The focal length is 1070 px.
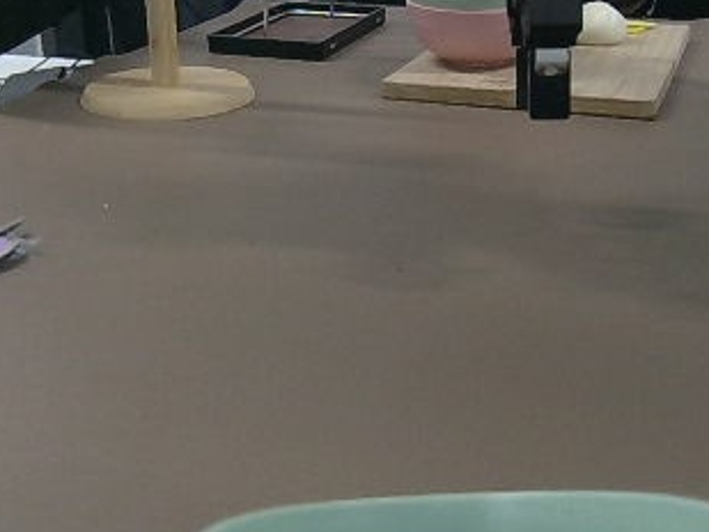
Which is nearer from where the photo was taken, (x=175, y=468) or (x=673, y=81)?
(x=175, y=468)

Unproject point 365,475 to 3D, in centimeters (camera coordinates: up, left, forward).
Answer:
(-8.1, -0.5, 41.8)

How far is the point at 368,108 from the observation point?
901 mm

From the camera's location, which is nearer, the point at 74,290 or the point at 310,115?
the point at 74,290

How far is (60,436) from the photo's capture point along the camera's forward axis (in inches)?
17.62

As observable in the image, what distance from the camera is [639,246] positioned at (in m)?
0.618

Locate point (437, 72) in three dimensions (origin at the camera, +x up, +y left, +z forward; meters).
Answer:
(0.175, -0.074, 0.951)

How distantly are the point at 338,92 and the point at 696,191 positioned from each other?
0.363 m

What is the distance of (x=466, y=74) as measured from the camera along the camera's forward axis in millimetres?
939

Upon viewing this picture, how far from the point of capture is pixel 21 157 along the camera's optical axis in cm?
79.7

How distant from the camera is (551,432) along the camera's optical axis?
0.441 m

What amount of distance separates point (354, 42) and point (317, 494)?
805mm

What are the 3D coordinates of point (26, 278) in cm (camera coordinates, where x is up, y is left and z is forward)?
(-0.7, 18.0, 59.6)

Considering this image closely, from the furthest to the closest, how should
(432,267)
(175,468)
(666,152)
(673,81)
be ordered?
(673,81)
(666,152)
(432,267)
(175,468)

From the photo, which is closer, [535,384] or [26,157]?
[535,384]

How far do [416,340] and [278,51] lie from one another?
636 millimetres

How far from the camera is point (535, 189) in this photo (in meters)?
0.712

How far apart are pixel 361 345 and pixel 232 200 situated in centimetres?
21.9

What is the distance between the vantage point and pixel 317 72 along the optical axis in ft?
3.365

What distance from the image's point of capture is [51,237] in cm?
64.8

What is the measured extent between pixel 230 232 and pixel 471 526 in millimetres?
479

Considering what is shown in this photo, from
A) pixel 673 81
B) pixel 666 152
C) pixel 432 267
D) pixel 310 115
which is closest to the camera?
pixel 432 267

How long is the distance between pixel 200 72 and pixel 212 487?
63.4 cm
